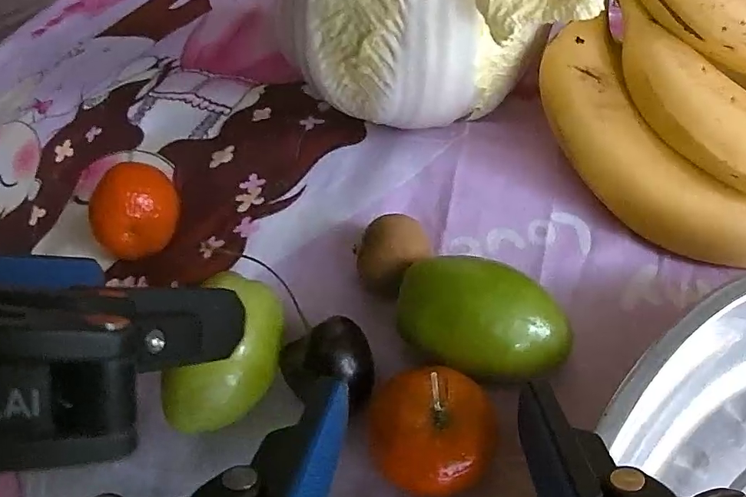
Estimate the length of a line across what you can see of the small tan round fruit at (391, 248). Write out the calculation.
Physical span ≈ 2.9 cm
Edge pixels: (362, 283), (417, 220)
Apparent span = √((417 - 362)² + (283 - 220)²) = 84 px
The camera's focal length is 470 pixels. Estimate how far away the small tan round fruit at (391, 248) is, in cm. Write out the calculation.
Depth = focal length × physical span / apparent span = 470 × 2.9 / 84 = 16.2 cm
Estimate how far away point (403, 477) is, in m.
0.116
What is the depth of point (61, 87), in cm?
22.6
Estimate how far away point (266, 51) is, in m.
0.251
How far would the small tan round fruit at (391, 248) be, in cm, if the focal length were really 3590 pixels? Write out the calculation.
Depth = focal length × physical span / apparent span = 3590 × 2.9 / 84 = 123.9 cm
